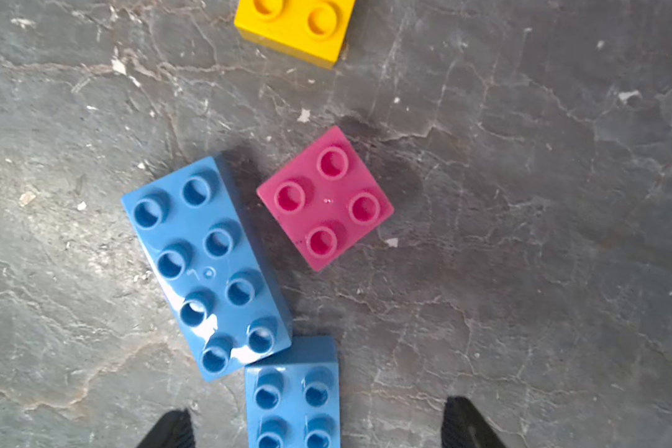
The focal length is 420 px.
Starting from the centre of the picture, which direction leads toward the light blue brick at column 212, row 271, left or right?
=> Left.
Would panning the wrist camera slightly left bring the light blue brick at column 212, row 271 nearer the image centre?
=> Yes.
